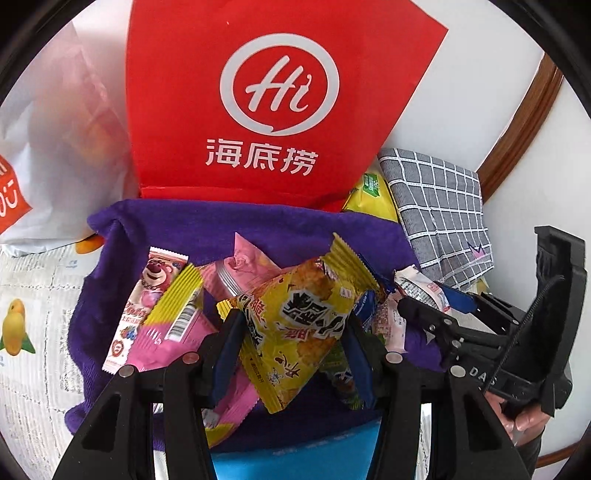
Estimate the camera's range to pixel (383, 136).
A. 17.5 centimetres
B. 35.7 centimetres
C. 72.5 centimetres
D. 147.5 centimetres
A
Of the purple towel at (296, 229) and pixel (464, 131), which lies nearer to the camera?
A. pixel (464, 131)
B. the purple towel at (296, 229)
B
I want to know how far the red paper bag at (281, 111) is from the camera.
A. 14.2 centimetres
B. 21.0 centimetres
A
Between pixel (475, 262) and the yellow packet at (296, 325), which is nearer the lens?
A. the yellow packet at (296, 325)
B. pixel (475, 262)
A
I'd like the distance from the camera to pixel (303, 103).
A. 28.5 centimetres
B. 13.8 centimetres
B
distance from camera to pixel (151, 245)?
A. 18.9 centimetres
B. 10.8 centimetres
A
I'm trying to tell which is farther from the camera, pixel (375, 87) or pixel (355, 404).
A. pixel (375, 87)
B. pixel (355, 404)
B
